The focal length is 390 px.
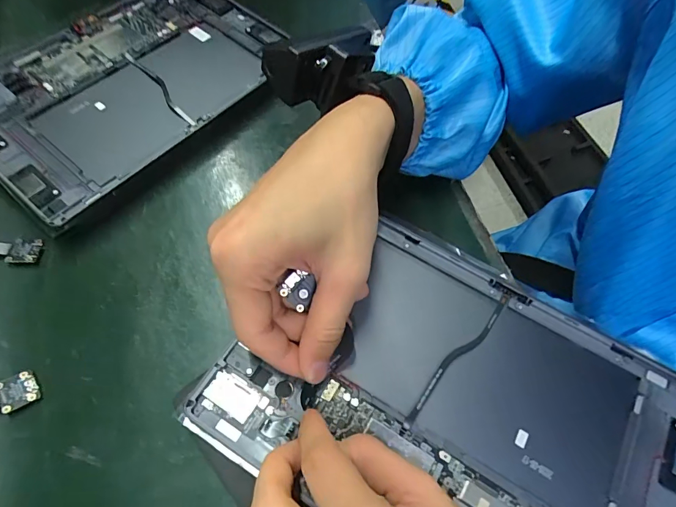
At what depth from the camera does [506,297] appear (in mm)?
250

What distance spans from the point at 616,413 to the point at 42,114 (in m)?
0.45

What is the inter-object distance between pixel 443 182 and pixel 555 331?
0.15 m

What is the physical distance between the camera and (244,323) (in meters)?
0.19

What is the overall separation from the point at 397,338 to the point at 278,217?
12.2cm

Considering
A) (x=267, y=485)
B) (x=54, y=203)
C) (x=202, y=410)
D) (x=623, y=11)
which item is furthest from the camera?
(x=54, y=203)

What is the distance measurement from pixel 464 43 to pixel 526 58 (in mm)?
58

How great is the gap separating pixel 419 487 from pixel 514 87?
10.98 inches

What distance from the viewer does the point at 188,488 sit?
215 mm

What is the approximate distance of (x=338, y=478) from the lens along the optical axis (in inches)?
5.90

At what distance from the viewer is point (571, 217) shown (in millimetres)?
410

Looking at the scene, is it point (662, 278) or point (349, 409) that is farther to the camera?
point (662, 278)

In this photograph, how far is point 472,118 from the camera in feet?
0.89

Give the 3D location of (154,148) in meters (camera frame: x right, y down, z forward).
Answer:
(-0.142, -0.081, 0.305)

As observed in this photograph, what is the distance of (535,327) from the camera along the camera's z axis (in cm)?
24.4

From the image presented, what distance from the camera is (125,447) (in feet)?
0.73

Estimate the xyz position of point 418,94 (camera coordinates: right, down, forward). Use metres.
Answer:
(0.050, -0.099, 0.249)

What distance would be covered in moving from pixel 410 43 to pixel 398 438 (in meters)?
0.24

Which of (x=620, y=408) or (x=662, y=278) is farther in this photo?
(x=662, y=278)

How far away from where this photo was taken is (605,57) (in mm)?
260

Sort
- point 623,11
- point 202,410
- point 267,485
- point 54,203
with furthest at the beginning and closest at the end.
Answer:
point 54,203
point 623,11
point 202,410
point 267,485

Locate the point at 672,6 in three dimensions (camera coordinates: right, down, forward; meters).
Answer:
(0.170, -0.125, 0.205)

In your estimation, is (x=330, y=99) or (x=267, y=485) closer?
(x=267, y=485)
